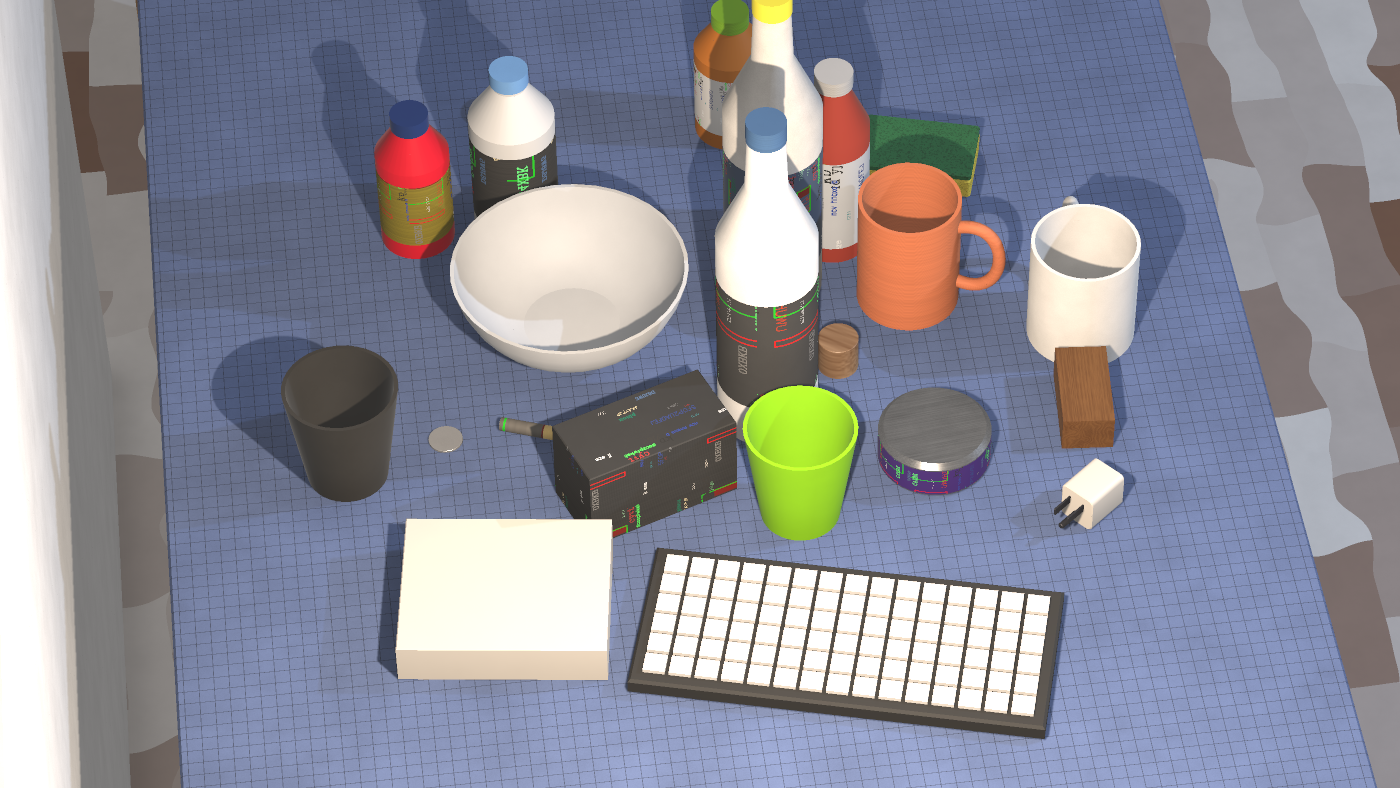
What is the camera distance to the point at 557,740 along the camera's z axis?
334.1 cm

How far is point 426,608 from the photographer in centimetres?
338.3

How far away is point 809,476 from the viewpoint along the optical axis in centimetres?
339.9

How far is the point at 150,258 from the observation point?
4.564m

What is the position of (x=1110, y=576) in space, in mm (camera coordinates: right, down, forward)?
(301, 134, 3439)

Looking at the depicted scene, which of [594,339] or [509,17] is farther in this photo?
[509,17]

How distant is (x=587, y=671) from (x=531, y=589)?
75 millimetres

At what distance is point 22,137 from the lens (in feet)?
11.581

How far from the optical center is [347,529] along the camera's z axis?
3481 mm

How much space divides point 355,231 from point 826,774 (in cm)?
65.7

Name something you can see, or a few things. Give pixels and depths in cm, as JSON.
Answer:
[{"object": "can", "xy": [934, 441], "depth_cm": 348.6}]

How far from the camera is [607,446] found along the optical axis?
3434 millimetres

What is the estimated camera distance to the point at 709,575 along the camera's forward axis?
134.77 inches

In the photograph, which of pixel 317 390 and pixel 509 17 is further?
pixel 509 17

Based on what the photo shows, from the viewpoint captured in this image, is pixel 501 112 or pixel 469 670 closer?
pixel 469 670

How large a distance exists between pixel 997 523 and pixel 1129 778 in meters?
0.255

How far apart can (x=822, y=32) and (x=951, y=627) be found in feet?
2.163

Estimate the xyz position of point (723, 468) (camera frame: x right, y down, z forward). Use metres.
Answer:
(0.017, 0.055, 3.478)
